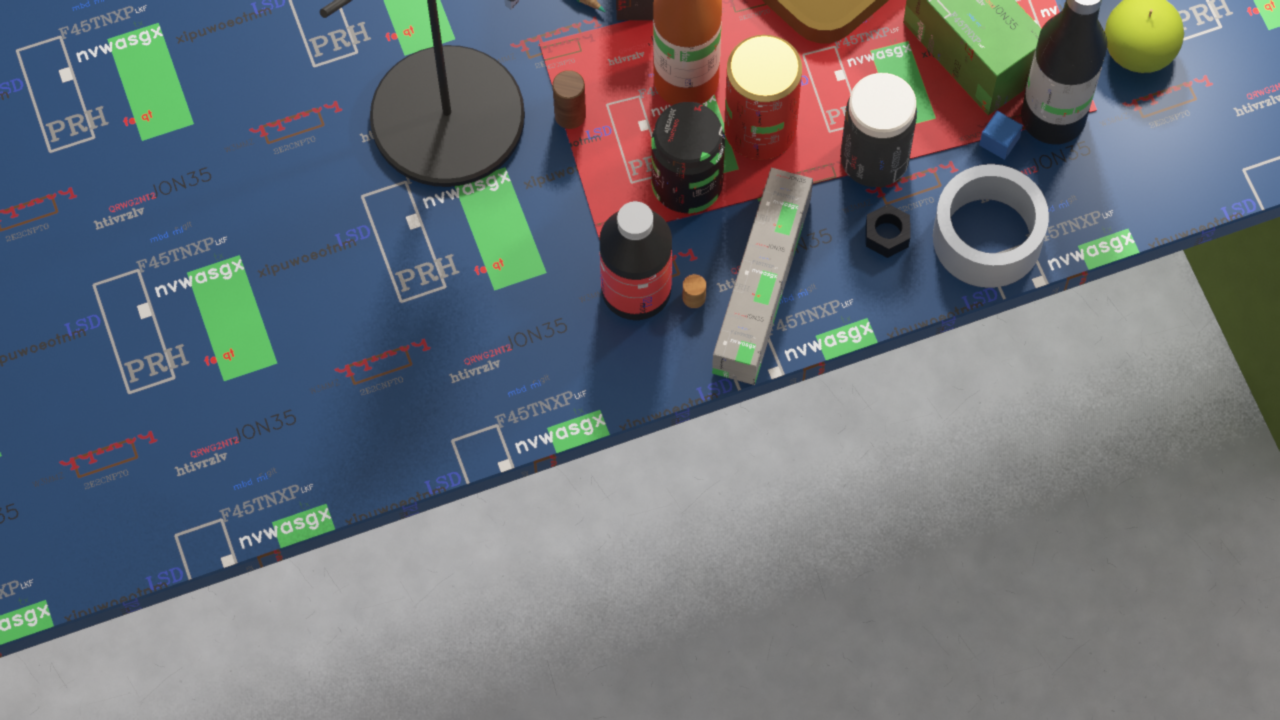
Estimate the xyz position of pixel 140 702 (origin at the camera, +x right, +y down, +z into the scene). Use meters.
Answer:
(-0.568, 0.389, 3.473)

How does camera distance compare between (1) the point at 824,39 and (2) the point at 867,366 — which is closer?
(1) the point at 824,39

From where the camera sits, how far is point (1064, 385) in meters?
3.617

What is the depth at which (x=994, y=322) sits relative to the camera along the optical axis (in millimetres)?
3648

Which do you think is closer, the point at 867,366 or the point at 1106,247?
the point at 1106,247

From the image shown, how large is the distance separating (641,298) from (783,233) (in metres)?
0.140

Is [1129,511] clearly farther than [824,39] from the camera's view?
Yes

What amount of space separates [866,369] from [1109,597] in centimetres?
39.3

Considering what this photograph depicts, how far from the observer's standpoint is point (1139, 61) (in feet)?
9.050

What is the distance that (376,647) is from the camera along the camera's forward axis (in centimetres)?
349.7

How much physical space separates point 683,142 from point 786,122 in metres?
0.108

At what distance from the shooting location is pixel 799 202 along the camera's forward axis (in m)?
2.702

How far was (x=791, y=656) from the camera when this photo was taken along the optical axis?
3.490 metres

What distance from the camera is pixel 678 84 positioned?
2.747 meters

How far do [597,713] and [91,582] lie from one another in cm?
97.0

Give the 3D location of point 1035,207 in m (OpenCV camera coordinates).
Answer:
(0.349, -0.135, 2.696)

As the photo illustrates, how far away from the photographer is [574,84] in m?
2.728
